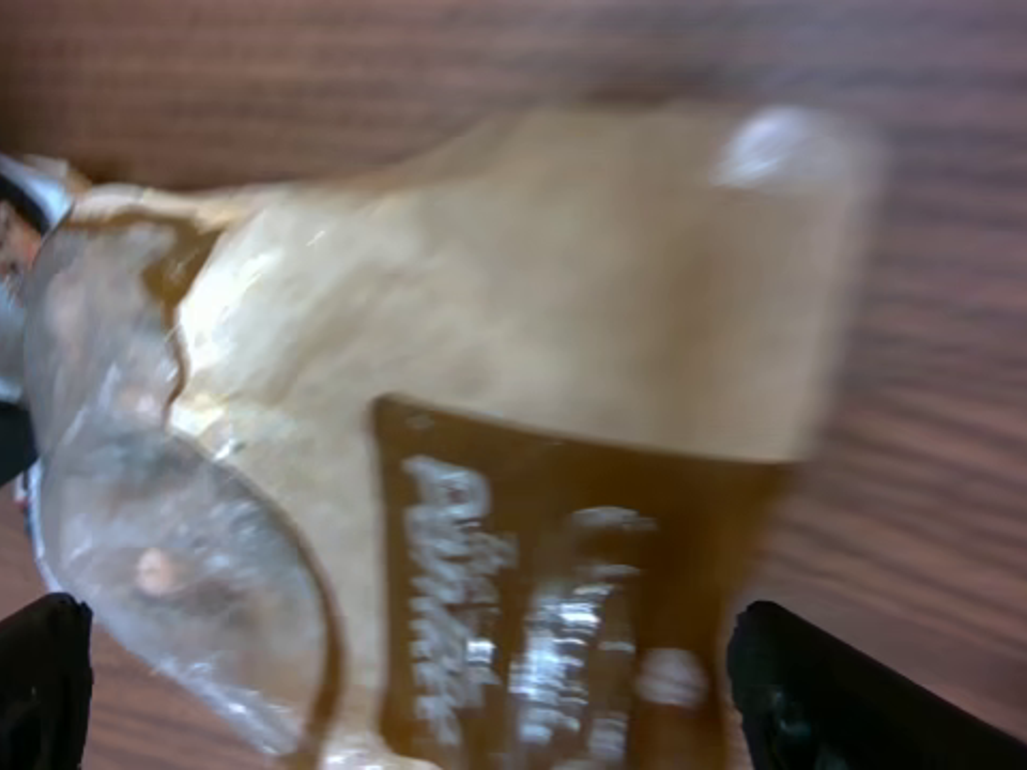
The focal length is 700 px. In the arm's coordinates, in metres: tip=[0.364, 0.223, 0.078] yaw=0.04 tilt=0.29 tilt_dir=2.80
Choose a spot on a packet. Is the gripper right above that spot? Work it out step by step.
Packet: pixel (426, 388)
Going straight down, the gripper lands at: (518, 429)
Offset right in the image ~ -0.023 m
Offset up in the image ~ 0.009 m
Image right, in the arm's axes = (cos(yaw), sin(yaw)) = (cos(0.04), sin(0.04)) = (0.999, 0.040)
Image up, in the arm's axes = (-sin(yaw), cos(yaw)) = (-0.040, 0.999)
Move = offset right * image right + offset up * image up = -0.023 * (0.999, 0.040) + 0.009 * (-0.040, 0.999) = (-0.023, 0.008) m
New position = tip + move = (0.364, 0.223) + (-0.023, 0.008) = (0.341, 0.231) m
Distance to move = sqrt((-0.023)**2 + 0.008**2) = 0.024 m
Lined up (within 0.02 m)? 0.024 >= 0.02, so no
